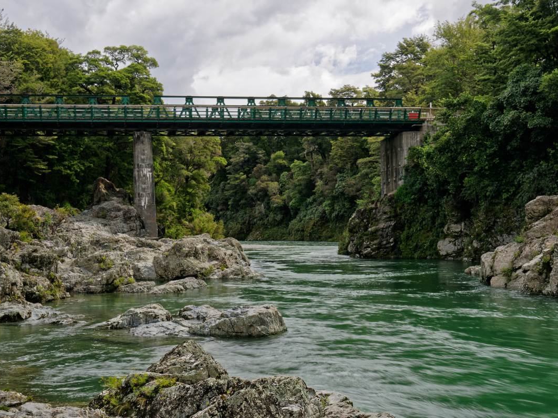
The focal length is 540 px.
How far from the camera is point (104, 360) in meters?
8.84

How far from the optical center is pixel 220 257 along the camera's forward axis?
24.8 metres

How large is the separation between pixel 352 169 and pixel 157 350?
61692 millimetres

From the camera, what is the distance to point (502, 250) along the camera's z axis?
20786 mm

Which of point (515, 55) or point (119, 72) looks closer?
point (515, 55)

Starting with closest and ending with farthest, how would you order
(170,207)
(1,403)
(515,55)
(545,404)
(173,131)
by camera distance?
1. (1,403)
2. (545,404)
3. (515,55)
4. (173,131)
5. (170,207)

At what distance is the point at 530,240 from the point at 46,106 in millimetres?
31396

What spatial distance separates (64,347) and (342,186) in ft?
189

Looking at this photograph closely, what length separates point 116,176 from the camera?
166 ft

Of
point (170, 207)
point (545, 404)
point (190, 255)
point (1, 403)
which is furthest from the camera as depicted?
point (170, 207)

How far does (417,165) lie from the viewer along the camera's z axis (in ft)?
129

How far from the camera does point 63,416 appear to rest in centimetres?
532

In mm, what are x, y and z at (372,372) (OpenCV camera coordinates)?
(1448, 2560, 8581)

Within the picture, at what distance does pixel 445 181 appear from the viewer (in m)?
36.4

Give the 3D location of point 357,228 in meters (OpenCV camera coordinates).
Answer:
(5.84, 1.46, 40.77)

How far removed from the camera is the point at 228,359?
29.8ft

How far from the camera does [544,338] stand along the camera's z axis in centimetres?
1106

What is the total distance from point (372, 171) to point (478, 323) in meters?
50.2

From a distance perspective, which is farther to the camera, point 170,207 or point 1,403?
point 170,207

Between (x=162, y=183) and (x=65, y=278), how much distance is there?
3314 centimetres

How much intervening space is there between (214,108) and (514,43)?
1984 centimetres

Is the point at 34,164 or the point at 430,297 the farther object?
the point at 34,164

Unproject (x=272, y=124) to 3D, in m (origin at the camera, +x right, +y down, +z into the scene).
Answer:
(-0.55, -6.40, 40.92)
